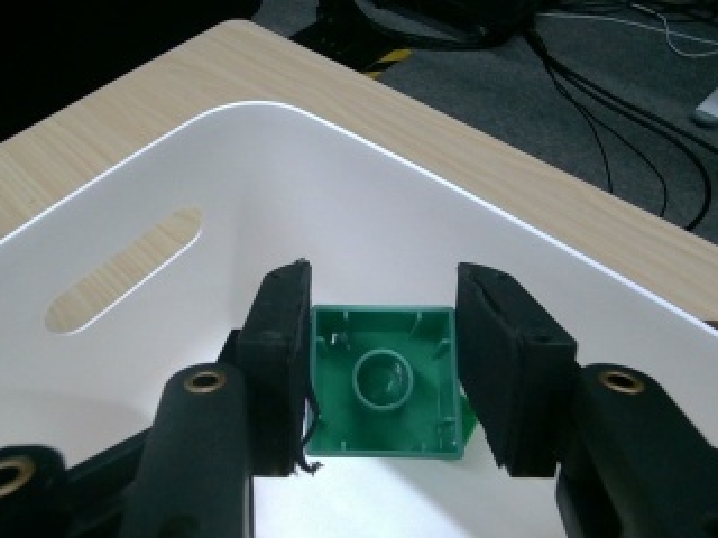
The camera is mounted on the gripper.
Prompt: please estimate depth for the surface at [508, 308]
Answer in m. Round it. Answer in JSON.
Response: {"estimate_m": 0.08}

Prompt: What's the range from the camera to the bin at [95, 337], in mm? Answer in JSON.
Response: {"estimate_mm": 222}

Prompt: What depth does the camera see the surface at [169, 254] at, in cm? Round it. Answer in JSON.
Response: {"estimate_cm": 35}

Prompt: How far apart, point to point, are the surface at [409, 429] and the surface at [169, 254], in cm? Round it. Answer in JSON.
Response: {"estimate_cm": 30}

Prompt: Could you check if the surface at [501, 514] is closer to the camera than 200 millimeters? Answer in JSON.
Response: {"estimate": false}

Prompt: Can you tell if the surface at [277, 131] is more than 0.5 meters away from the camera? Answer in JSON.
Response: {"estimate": false}

